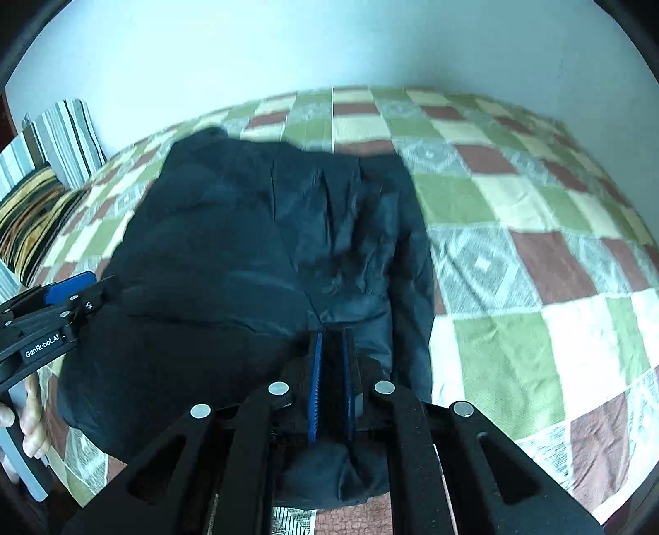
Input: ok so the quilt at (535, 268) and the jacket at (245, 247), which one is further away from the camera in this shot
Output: the quilt
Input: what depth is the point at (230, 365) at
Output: 10.8cm
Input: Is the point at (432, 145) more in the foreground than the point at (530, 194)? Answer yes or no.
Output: no
